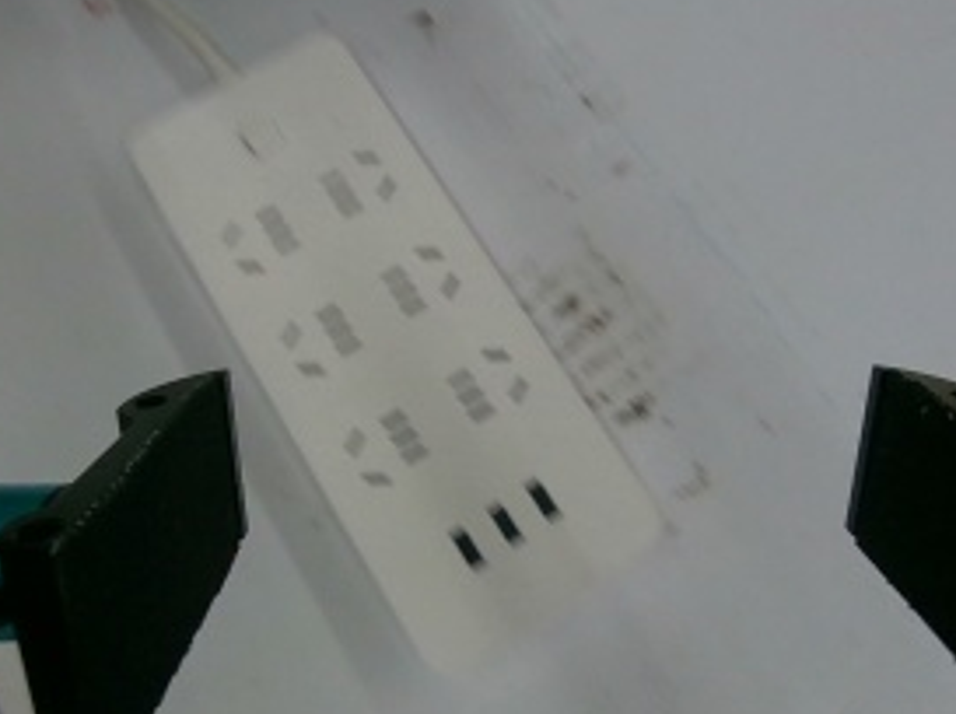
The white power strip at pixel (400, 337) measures 0.084m across.
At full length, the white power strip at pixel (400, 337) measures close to 0.210m.
